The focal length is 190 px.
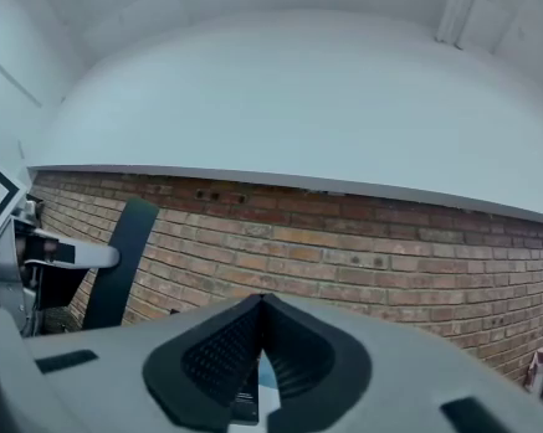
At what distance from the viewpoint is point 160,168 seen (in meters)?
0.70

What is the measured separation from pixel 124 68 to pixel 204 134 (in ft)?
5.08

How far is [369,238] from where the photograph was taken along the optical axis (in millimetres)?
631

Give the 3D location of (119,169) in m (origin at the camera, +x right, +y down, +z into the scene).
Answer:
(-0.767, -0.231, 0.766)

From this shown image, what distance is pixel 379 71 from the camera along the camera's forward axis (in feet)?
2.31

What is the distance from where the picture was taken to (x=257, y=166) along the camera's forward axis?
61.4 cm

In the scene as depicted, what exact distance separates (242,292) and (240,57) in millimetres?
1203

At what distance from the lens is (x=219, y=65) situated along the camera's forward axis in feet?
2.82

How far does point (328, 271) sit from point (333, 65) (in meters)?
0.95

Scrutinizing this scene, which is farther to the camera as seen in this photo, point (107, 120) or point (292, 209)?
point (107, 120)

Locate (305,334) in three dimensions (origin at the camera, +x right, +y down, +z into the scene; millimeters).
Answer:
(15, 51, 74)

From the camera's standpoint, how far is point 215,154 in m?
0.66

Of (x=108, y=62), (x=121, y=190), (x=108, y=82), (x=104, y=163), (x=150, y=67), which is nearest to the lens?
(x=104, y=163)

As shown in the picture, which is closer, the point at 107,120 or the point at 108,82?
the point at 107,120

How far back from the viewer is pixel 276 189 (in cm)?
73.5

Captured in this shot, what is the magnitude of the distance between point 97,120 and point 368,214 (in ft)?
5.71

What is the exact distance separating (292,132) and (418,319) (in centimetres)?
80.0

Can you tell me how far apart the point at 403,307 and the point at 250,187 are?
0.72m

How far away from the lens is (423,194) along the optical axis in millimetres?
539

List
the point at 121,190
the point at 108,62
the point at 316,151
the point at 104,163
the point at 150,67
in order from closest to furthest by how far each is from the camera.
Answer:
the point at 316,151 → the point at 104,163 → the point at 121,190 → the point at 150,67 → the point at 108,62

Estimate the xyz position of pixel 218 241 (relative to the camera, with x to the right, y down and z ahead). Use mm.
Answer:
(-204, 97, 700)

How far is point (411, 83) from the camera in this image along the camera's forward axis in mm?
661

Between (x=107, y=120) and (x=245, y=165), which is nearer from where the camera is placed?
(x=245, y=165)
